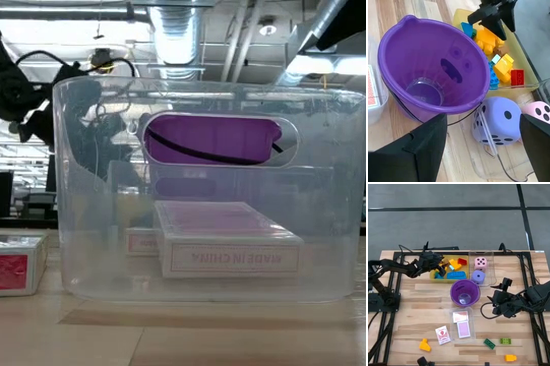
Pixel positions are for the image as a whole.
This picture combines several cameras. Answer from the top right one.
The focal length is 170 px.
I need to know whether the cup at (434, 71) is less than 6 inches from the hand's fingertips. no
